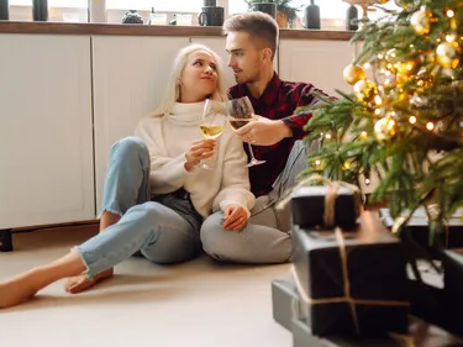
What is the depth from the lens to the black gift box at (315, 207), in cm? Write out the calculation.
Edge pixels: (290, 206), (359, 208)
True size across the view ≈ 14.5 cm
Size in the image = √((359 - 290)² + (208 - 206)²) = 69 px
Focal length ≈ 670 px
Depth = focal length · true size / size in the image = 670 · 14.5 / 69 = 140.8 cm
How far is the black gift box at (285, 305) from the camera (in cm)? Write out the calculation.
Edge pixels: (284, 279), (287, 329)
True size across the view ≈ 12.6 cm
Size in the image = √((287 - 284)² + (329 - 279)²) = 50 px
Depth = focal length · true size / size in the image = 670 · 12.6 / 50 = 168.8 cm
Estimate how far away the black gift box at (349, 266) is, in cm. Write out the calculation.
Edge pixels: (363, 211), (362, 336)
True size across the view ≈ 24.2 cm
Size in the image = √((363 - 362)² + (336 - 211)²) = 125 px
Depth = focal length · true size / size in the image = 670 · 24.2 / 125 = 129.7 cm
